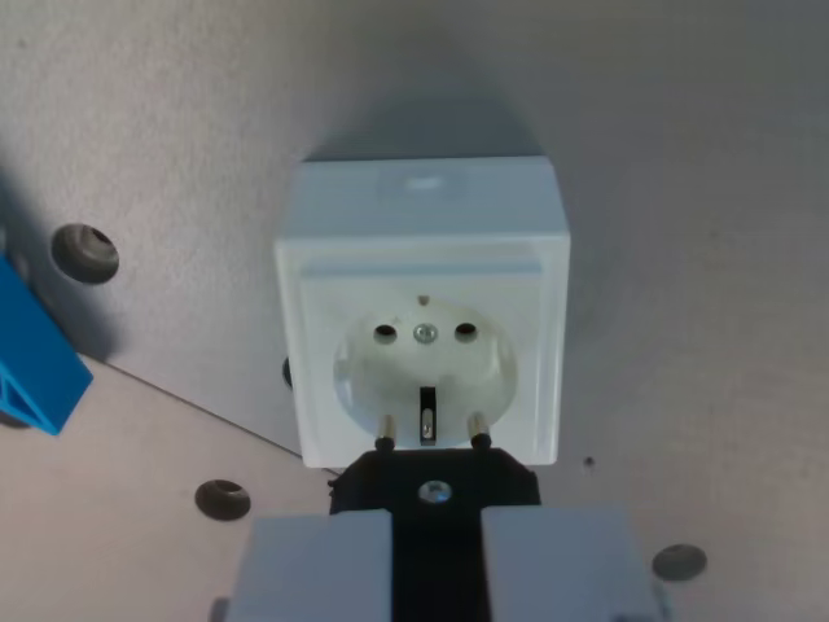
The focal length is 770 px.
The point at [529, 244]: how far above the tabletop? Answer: The point at [529, 244] is 0.043 meters above the tabletop.
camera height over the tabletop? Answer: The lens's height over the tabletop is 0.188 meters.
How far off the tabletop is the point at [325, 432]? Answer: The point at [325, 432] is 0.047 meters above the tabletop.
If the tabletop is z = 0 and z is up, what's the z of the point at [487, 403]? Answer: The point at [487, 403] is 0.043 meters above the tabletop.
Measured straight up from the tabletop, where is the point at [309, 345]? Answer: The point at [309, 345] is 0.046 meters above the tabletop.
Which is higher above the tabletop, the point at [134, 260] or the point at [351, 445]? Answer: Of the point at [134, 260] and the point at [351, 445], the point at [351, 445] is higher.
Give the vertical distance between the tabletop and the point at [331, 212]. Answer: Measured up from the tabletop, the point at [331, 212] is at 0.030 meters.
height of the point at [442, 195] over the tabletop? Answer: Relative to the tabletop, the height of the point at [442, 195] is 0.023 meters.
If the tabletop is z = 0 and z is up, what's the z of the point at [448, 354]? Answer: Relative to the tabletop, the height of the point at [448, 354] is 0.032 meters.
